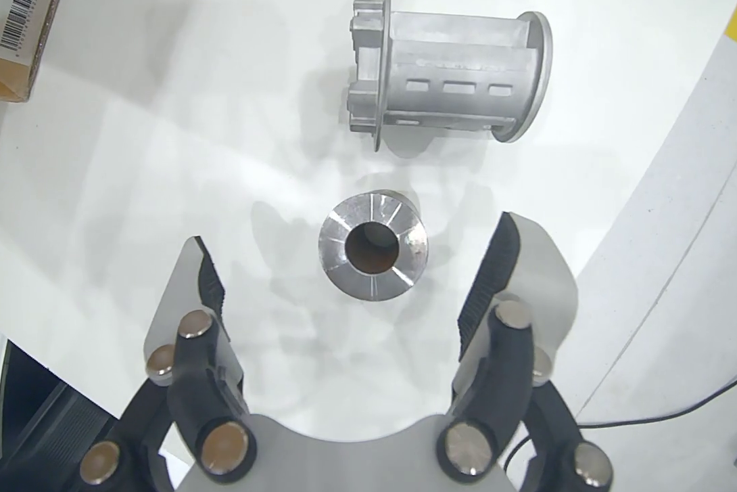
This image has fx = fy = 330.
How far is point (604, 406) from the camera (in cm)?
71.3
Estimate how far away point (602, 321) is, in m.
0.695
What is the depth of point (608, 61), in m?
0.139
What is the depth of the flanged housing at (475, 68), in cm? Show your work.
Real size ≈ 6.2 cm
Edges: (355, 63), (549, 72)
Size in the image = sqrt((549 - 355)^2 + (72 - 63)^2) = 194 px
Depth = focal length * real size / size in the image = 330 * 6.2 / 194 = 10.5 cm
